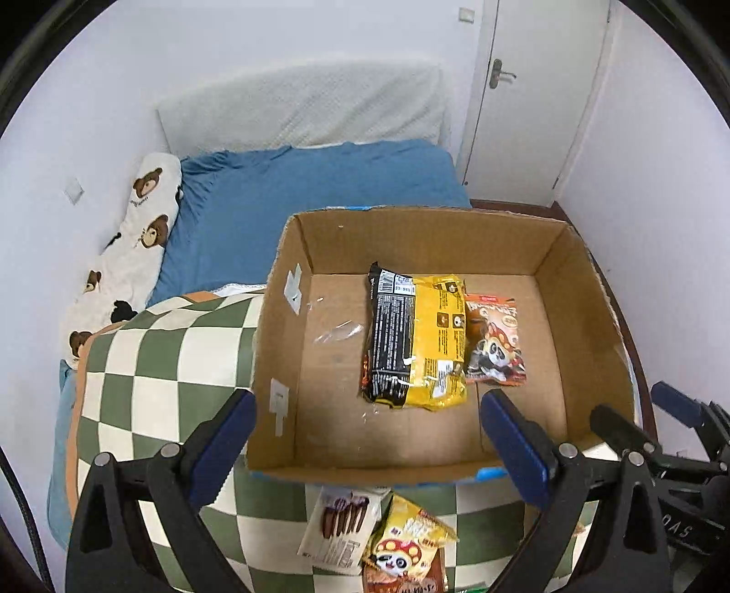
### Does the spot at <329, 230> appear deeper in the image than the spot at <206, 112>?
No.

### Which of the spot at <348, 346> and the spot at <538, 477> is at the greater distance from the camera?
The spot at <348, 346>.

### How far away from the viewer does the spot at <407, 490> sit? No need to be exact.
24 cm.

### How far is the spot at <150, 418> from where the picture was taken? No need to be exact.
25 cm.

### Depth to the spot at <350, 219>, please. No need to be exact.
30 cm.

